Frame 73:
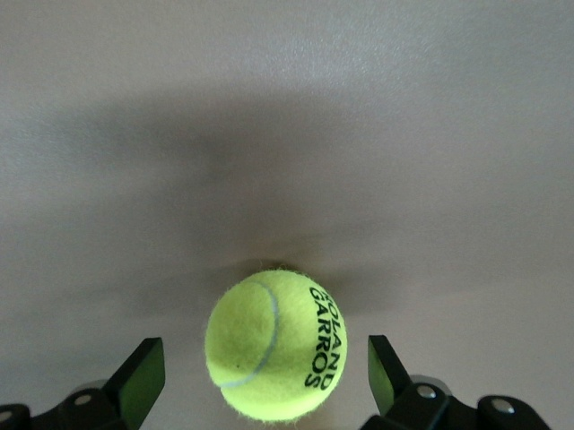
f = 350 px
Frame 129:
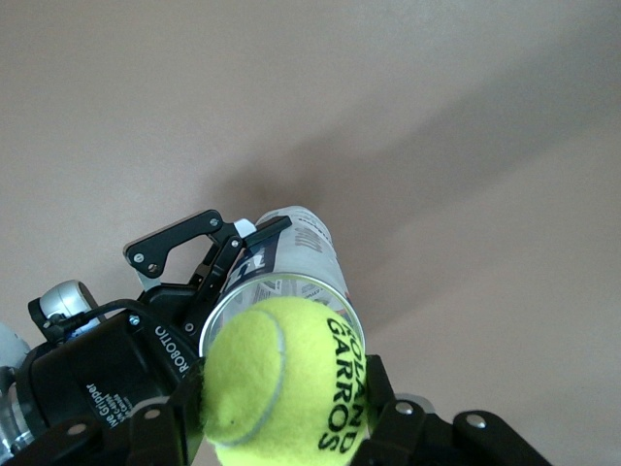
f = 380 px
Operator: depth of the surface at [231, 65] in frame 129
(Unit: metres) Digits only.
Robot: 0.34
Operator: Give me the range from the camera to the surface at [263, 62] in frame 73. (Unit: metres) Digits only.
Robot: 0.16
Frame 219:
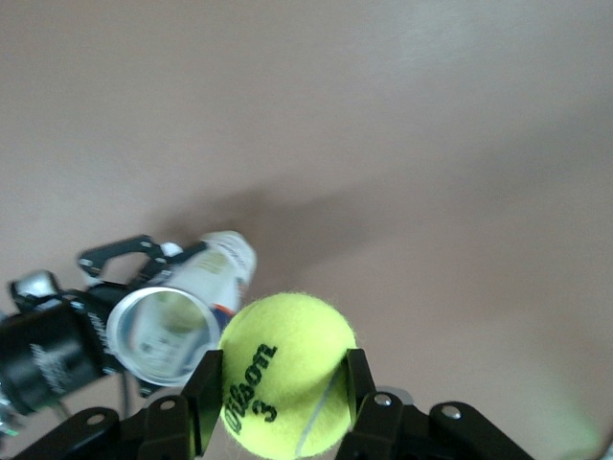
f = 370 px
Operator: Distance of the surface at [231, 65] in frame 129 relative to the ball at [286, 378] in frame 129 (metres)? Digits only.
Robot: 0.31
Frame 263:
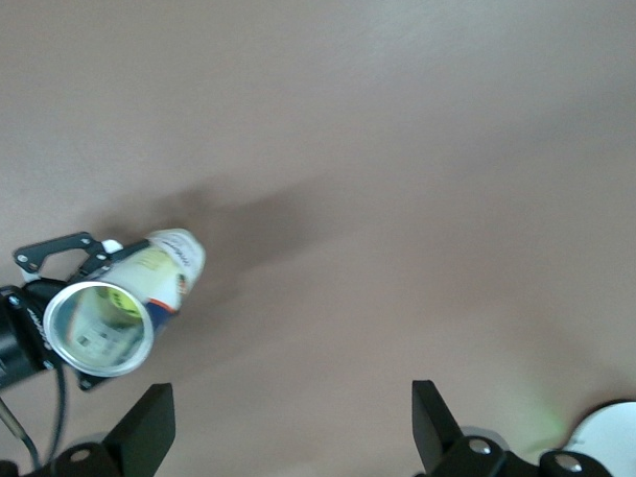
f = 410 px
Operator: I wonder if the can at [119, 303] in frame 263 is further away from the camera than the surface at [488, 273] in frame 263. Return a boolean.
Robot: False
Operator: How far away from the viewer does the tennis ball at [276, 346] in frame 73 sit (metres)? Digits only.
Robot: 0.14
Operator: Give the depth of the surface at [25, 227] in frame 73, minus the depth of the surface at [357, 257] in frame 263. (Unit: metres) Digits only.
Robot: -0.33
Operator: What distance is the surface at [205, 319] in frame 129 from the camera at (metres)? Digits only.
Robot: 0.23
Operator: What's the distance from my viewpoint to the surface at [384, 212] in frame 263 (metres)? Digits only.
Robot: 0.49
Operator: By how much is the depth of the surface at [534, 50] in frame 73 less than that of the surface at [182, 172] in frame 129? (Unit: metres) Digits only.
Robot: 0.22
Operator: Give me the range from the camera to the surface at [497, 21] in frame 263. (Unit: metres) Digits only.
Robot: 0.43
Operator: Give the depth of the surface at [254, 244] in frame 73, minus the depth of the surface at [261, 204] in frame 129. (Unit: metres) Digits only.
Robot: -0.20
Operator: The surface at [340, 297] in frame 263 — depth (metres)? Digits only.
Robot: 0.53
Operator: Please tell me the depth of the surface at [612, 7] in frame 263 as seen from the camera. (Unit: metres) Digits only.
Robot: 0.43
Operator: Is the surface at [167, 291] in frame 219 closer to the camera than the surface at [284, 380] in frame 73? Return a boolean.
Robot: False
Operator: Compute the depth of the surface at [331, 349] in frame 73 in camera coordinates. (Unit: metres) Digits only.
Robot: 0.15
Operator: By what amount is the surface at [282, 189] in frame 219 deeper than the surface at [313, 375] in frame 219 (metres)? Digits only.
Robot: 0.31
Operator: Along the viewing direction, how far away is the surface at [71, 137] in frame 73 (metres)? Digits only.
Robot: 0.17
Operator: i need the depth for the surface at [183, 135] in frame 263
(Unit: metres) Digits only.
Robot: 0.46
